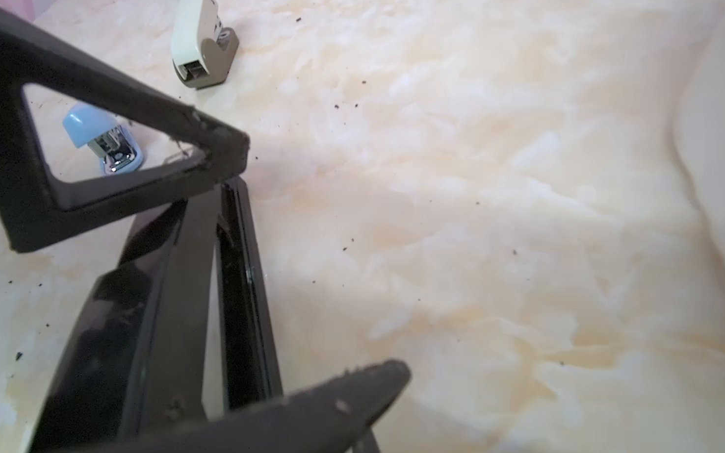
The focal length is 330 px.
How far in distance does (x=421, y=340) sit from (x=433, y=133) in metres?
0.099

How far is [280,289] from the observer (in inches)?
5.67

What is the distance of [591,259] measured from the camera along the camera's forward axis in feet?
0.405

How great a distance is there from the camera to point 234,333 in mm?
128

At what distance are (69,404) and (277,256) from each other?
3.83 inches

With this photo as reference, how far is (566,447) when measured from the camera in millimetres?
96

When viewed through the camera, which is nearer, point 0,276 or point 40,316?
point 40,316

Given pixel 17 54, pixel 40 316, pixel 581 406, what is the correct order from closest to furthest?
pixel 17 54 < pixel 581 406 < pixel 40 316

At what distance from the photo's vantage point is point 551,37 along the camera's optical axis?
0.190 m

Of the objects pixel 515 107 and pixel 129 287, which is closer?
pixel 129 287

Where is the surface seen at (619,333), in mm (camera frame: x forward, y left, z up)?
(109, -82, -32)

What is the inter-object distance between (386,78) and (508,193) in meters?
0.103

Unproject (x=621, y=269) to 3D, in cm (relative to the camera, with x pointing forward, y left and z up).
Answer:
(12.0, -8.9, -1.4)

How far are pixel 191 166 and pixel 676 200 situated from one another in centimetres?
17.4

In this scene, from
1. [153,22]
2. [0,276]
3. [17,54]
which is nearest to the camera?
[17,54]

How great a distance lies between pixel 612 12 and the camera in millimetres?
189

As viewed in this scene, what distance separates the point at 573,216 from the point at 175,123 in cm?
14.5

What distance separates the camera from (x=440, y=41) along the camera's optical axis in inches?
8.27

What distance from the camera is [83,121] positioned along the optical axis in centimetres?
18.7

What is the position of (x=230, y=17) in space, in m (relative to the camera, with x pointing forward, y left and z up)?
(0.300, 0.119, 0.175)

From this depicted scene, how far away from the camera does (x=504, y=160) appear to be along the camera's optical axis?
15.4 centimetres

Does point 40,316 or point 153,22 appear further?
point 153,22

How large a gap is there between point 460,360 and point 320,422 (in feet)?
0.270
